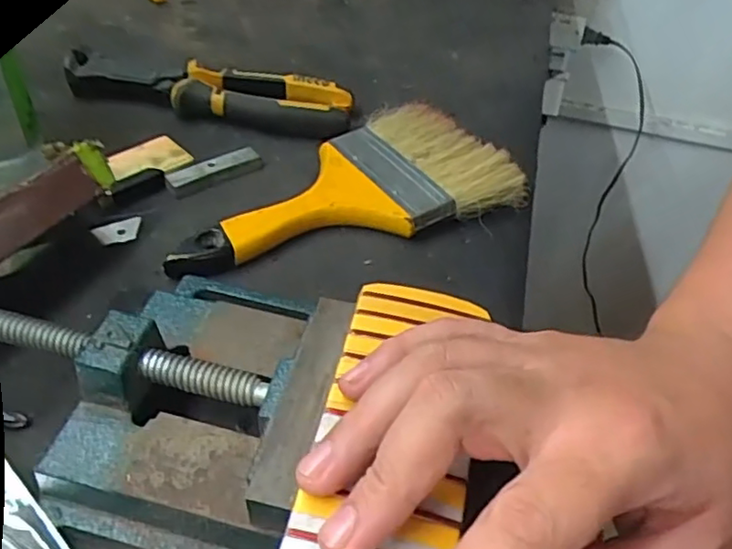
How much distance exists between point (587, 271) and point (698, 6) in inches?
18.01

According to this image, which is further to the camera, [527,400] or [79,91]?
[79,91]

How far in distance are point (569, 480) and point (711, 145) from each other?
3.318ft

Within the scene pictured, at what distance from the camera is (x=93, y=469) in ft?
0.820

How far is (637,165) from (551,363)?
0.911 metres

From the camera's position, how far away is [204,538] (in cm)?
25.1

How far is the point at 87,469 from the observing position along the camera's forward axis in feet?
0.820

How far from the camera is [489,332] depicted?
23.7cm

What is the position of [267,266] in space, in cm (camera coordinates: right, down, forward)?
(-5.7, -0.5, 37.3)

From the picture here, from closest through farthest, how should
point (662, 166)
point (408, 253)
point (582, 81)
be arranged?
point (408, 253) → point (582, 81) → point (662, 166)

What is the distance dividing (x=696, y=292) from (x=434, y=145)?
0.692 ft

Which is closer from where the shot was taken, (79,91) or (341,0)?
(79,91)

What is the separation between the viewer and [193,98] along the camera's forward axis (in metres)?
0.457

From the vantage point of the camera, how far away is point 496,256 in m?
0.396

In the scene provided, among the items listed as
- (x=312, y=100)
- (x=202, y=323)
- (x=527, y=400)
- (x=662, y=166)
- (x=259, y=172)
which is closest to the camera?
(x=527, y=400)

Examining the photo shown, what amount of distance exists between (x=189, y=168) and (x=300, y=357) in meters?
0.202

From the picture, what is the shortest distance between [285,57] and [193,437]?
39.6 cm

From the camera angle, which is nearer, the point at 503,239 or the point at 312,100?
the point at 503,239

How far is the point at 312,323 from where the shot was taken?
0.283 metres

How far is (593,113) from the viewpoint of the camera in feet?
3.308

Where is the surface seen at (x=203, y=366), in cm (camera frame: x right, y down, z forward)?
(-6.8, 3.8, 26.8)

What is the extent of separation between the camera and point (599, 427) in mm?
196

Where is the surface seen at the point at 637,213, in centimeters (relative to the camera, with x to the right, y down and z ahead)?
(46.7, -10.5, 111.1)
